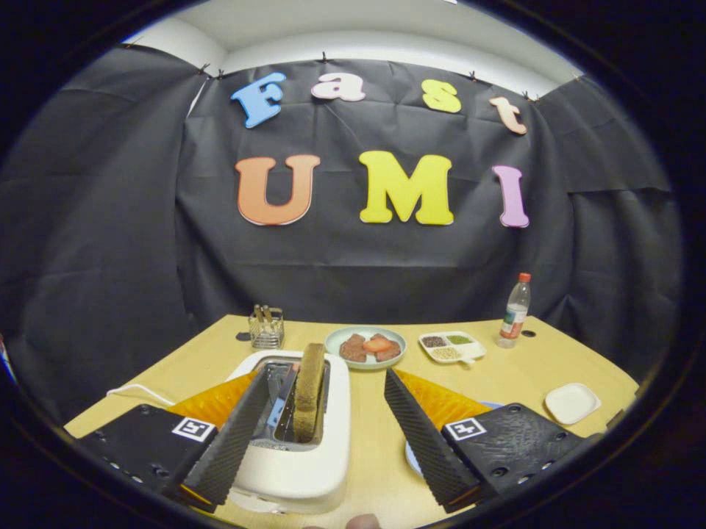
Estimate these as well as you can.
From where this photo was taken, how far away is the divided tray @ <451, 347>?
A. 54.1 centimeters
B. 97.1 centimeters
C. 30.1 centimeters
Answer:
A
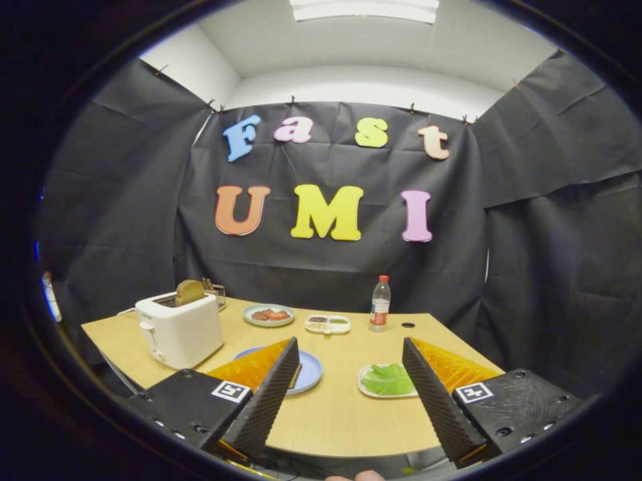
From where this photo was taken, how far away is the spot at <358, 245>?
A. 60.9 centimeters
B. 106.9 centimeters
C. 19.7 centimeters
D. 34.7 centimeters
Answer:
B
